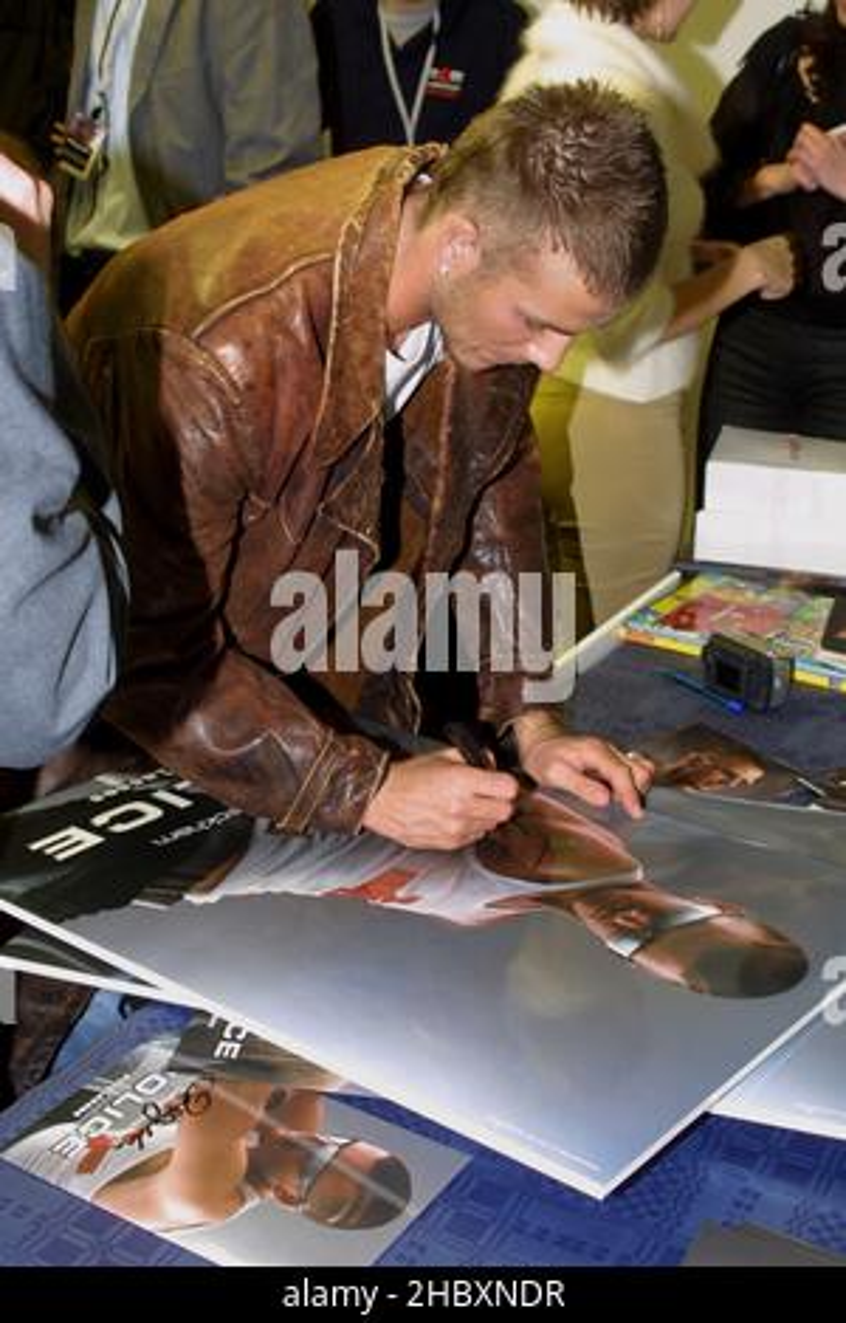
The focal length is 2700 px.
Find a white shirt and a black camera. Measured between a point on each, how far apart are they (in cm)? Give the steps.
White shirt: at (410, 365), depth ≈ 256.3 cm
Black camera: at (745, 669), depth ≈ 260.4 cm
Offset across the image ≈ 43.4 cm
Depth offset = 260.4 − 256.3 = 4.1 cm
Straight-line distance = √(offset across the image² + depth offset²) = √(43.4² + 4.1²) = 43.6 cm
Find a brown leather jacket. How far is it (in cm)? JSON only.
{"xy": [286, 475], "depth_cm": 244.2}
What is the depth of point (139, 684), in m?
2.368
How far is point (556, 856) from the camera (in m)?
2.224
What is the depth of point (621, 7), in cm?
319.5
